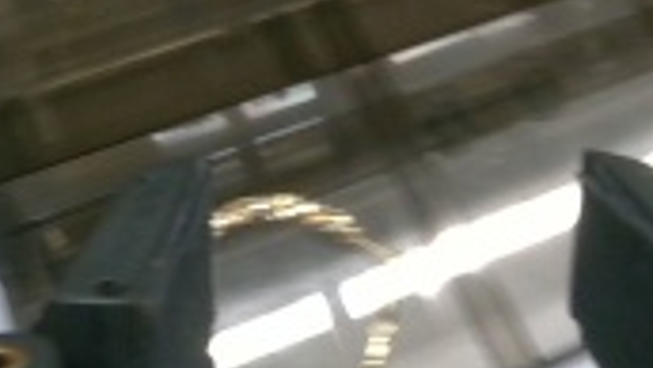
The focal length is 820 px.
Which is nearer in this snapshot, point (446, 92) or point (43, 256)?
point (43, 256)

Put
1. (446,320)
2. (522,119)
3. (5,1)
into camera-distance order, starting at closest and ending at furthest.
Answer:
(5,1), (446,320), (522,119)

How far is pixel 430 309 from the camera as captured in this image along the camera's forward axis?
191 millimetres

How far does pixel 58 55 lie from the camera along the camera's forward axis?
4.87 inches

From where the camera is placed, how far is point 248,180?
0.20m

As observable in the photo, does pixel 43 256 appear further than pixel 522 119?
No

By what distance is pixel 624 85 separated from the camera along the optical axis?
22.5 cm

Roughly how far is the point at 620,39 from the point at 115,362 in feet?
0.65

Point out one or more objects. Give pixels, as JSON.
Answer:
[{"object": "gold twisted bangle", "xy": [301, 309]}]

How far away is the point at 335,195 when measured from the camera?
20.3cm

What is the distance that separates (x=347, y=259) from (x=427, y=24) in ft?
0.23

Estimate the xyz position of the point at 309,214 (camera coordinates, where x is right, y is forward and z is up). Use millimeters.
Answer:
(-4, 200, -7)

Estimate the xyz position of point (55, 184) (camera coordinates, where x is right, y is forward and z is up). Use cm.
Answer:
(-4.9, 14.8, 0.0)

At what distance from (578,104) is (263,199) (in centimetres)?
8.9

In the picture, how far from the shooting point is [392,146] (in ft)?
0.69

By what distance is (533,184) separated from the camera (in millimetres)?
209

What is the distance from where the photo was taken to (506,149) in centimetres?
21.3

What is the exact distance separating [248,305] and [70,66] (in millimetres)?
80
